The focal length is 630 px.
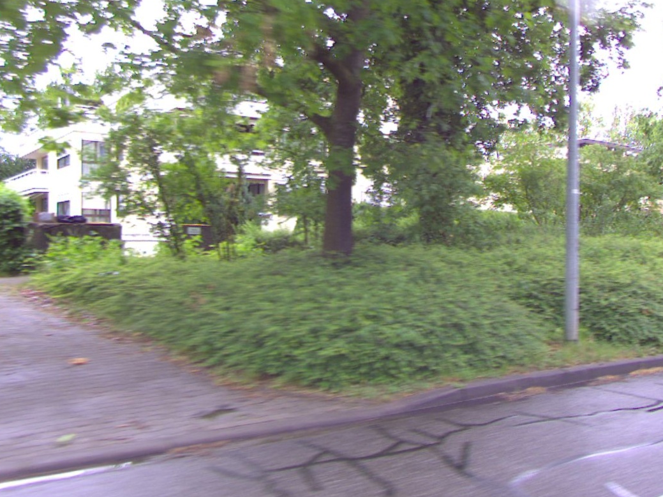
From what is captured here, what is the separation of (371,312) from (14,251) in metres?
12.3

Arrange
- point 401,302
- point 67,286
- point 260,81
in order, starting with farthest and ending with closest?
1. point 67,286
2. point 401,302
3. point 260,81

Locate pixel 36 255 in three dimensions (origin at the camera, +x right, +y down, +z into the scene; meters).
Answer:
(-6.78, 0.16, 14.24)

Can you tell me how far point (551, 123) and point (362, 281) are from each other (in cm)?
1215

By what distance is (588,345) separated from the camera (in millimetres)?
8369

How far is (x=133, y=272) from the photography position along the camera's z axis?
430 inches

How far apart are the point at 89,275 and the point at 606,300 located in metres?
8.59

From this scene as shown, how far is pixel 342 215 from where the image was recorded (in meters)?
9.81

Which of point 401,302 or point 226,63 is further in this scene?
point 401,302

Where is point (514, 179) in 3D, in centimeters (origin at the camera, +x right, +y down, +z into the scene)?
(680, -248, 2349)

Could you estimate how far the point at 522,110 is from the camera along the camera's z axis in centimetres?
875

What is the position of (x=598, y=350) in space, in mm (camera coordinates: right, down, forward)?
(3340, 1223, 8016)

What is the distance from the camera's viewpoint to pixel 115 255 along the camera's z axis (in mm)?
12733

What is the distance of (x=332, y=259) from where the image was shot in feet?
31.5

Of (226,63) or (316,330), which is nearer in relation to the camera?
(226,63)

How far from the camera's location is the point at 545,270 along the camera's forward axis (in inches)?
390

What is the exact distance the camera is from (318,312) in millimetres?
7095

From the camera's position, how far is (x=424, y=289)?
7694 mm

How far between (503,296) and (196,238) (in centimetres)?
1198

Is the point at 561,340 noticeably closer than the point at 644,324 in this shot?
Yes

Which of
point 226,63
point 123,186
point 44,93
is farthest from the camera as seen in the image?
point 123,186

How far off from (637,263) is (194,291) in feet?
23.5

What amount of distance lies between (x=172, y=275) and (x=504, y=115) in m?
5.44
